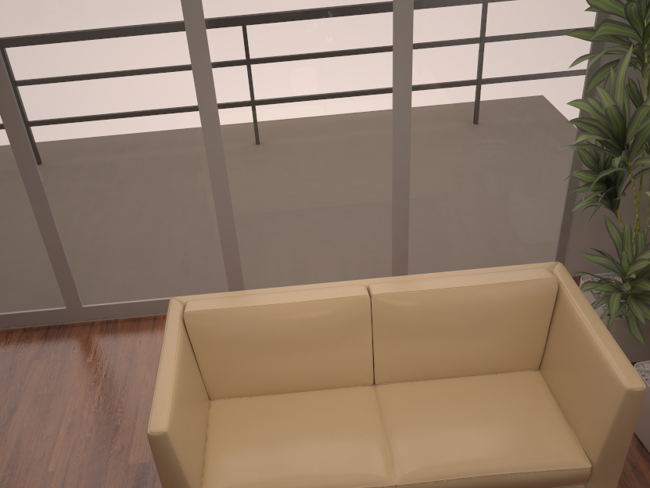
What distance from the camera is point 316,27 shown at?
11.7ft

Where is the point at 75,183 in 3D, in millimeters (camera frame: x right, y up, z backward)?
(-1382, 334, -3844)

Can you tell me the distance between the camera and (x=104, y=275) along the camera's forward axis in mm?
4149

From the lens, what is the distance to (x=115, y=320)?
4313 mm

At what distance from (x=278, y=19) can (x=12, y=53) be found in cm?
132

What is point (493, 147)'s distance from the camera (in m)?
3.96

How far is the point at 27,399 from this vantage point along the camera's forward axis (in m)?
3.70

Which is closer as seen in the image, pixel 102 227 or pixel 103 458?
pixel 103 458

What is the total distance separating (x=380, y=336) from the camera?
2.99m

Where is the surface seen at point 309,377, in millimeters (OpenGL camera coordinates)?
(-69, -589, -3012)

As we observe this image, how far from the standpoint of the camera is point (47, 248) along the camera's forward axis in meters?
4.02

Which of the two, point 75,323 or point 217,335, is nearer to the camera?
point 217,335

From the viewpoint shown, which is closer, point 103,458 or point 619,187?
point 103,458

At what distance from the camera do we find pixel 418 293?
2.94 meters

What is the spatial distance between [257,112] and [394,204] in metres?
0.95

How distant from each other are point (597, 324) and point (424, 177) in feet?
5.03

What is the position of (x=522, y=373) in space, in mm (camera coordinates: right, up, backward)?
(893, -584, -3103)

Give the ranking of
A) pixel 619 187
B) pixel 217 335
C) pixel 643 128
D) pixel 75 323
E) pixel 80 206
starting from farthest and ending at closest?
1. pixel 75 323
2. pixel 80 206
3. pixel 619 187
4. pixel 643 128
5. pixel 217 335

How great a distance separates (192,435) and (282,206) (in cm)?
172

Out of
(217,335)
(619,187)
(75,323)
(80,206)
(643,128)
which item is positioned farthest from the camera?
(75,323)

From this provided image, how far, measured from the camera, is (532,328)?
119 inches

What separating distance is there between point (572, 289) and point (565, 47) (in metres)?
1.43

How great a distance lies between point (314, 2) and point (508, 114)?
1.20 meters
